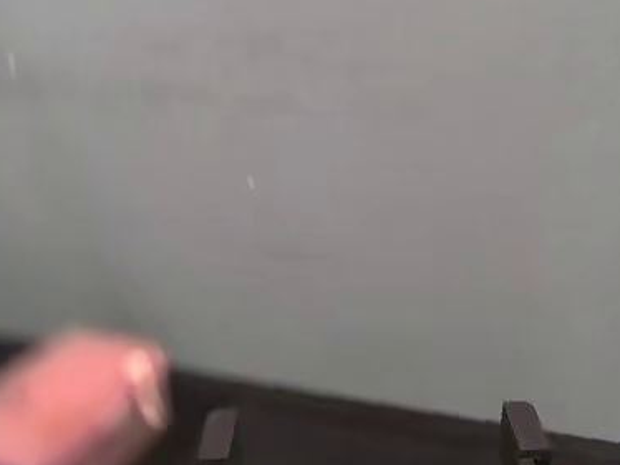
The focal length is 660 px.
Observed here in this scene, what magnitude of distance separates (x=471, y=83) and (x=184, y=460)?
16.78 inches

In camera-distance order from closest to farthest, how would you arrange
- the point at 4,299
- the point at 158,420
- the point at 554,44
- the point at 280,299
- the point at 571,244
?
the point at 158,420 → the point at 554,44 → the point at 571,244 → the point at 280,299 → the point at 4,299

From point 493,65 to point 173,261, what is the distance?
1.545 feet

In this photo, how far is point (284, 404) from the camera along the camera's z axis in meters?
0.47

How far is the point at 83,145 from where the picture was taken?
834 mm

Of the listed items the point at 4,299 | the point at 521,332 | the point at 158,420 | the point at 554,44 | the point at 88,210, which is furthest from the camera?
the point at 4,299

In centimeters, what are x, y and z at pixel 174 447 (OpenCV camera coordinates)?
(-8.9, 14.2, 44.2)

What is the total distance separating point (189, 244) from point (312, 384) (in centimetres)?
23.8

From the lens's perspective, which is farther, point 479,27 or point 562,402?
point 562,402

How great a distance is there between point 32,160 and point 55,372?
519 mm

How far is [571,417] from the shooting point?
73.6 centimetres

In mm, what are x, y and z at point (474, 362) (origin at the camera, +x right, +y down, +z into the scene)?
(190, 149, 754)

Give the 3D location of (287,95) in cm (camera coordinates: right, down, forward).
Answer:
(-2.4, -14.9, 70.5)

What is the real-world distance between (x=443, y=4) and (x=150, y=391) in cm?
43.1

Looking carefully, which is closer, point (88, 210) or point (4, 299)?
point (88, 210)

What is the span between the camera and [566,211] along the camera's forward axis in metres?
0.65

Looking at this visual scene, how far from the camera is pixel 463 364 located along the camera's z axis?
75.9 cm

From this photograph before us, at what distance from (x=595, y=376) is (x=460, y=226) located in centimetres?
22.1

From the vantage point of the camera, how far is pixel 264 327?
845 mm

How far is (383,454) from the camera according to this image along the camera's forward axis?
420 mm

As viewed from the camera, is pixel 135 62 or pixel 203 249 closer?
pixel 135 62

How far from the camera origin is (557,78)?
59.8cm

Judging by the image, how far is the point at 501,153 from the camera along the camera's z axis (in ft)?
2.12
